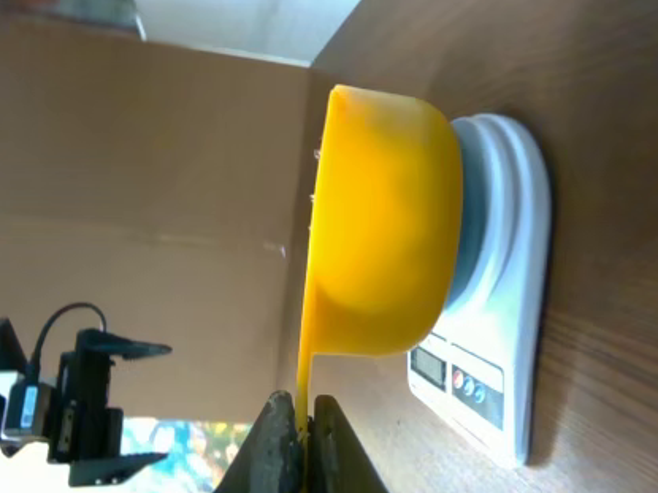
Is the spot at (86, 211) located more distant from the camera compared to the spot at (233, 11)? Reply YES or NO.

YES

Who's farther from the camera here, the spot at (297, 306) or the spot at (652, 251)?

the spot at (297, 306)

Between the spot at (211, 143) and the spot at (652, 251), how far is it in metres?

0.979 meters

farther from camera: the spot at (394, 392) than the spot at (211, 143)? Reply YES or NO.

NO

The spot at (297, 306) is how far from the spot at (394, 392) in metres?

0.524 meters

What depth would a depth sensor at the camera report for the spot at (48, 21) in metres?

1.014 meters

